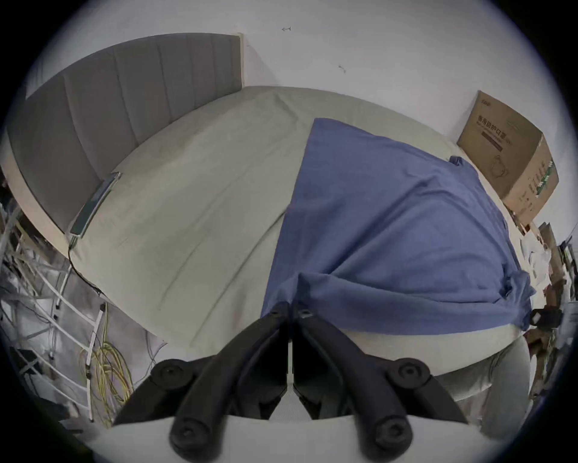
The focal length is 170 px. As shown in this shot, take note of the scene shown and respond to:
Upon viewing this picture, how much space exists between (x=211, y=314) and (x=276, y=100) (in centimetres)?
69.2

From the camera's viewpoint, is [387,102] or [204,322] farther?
[387,102]

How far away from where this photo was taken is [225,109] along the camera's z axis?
452 mm

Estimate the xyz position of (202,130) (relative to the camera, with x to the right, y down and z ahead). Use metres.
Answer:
(-0.215, -0.254, 0.341)

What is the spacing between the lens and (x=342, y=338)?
0.214 ft

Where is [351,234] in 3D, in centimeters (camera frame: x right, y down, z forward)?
(6.9, 0.3, 18.2)

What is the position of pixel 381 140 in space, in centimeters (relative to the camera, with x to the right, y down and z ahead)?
(22.8, -22.7, 34.6)

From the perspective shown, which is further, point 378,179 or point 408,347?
point 378,179

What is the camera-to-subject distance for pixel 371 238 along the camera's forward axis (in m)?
0.184

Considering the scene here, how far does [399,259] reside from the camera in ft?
0.553

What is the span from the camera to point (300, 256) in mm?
164

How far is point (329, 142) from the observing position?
308 mm

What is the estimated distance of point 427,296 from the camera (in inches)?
5.67

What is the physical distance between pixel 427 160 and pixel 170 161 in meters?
0.587

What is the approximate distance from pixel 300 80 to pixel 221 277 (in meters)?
1.112

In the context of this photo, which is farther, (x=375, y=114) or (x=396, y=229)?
(x=375, y=114)

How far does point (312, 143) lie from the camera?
0.984 feet

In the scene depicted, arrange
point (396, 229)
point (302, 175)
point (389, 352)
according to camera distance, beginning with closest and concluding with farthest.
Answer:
point (389, 352)
point (396, 229)
point (302, 175)

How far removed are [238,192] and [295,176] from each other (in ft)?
0.274

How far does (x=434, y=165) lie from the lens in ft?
1.017

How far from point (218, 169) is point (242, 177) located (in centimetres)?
4.7

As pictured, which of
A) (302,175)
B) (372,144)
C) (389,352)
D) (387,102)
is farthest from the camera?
(387,102)

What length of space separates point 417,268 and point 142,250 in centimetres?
32.3
